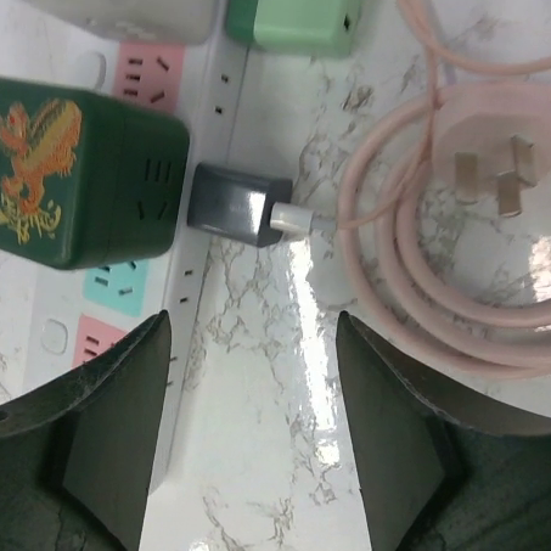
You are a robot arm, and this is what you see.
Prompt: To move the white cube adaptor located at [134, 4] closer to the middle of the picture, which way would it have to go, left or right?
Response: Right.

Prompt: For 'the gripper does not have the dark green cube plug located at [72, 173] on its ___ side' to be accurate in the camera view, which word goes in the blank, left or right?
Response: Right.

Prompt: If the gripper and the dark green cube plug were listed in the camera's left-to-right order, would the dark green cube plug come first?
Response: Yes.

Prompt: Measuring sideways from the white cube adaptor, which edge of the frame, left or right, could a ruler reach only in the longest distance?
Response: Right.

